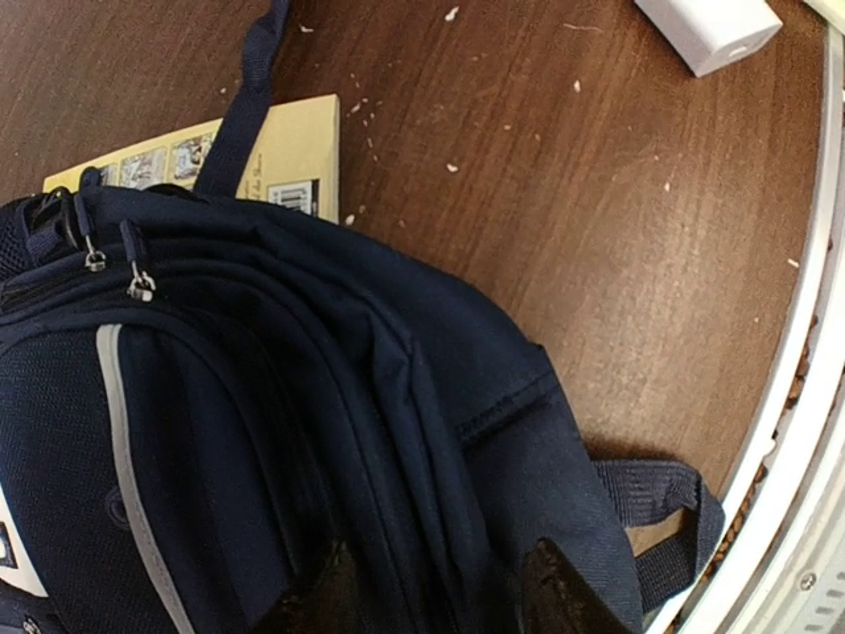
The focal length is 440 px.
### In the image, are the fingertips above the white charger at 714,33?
No.

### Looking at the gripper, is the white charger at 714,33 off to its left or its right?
That's right.

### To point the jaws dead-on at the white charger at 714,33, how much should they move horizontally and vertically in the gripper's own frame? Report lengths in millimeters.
Move 109 millimeters right and 142 millimeters up.

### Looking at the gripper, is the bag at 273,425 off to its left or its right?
That's left.

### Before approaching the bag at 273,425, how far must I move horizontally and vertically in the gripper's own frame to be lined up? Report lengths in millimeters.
It's 40 millimeters left and 25 millimeters up.

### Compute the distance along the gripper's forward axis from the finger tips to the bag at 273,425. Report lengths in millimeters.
I'd say 18 millimeters.

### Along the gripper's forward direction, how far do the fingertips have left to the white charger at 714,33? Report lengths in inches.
3.9 inches more.

